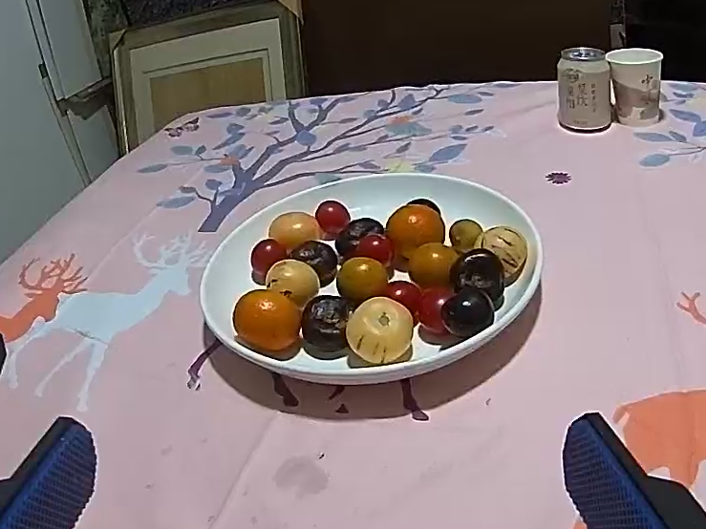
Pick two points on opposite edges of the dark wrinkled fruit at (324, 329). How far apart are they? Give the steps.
Real size ~ 4.1 cm
Edges: (322, 353), (328, 295)
Size in pixels = sqrt((328 - 322)**2 + (353 - 295)**2) = 58 px
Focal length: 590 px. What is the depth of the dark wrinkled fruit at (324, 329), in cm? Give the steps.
Distance = focal length * real size / size in pixels = 590 * 4.1 / 58 = 41.7 cm
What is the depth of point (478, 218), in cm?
48.4
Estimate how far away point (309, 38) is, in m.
1.56
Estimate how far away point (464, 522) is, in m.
0.27
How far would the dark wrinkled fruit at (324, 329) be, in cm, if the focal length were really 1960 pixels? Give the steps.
Distance = focal length * real size / size in pixels = 1960 * 4.1 / 58 = 138.6 cm
